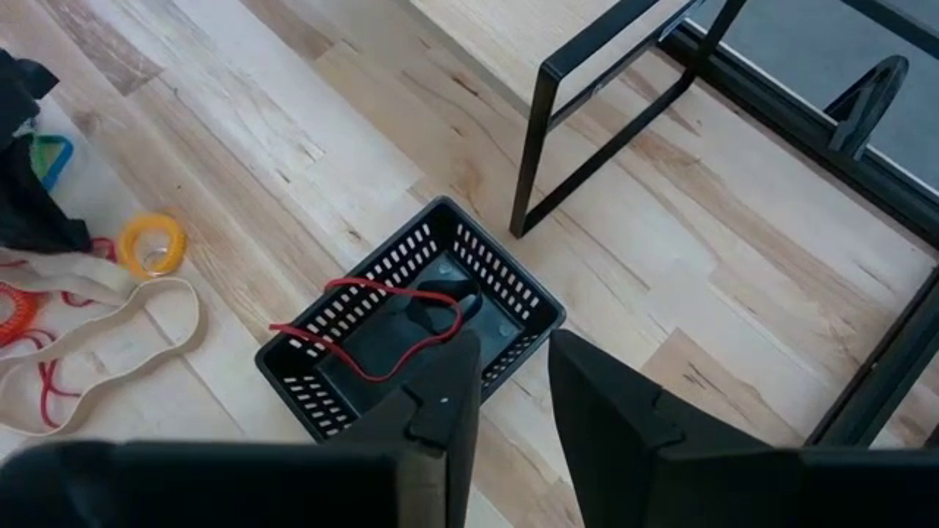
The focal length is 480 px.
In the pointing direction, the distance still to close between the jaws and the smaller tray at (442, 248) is 23.1 centimeters.
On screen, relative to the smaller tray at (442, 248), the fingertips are lower.
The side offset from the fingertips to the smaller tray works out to 3.1 centimeters to the left.
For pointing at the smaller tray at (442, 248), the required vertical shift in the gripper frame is down.
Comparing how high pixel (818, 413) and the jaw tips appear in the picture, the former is lower.
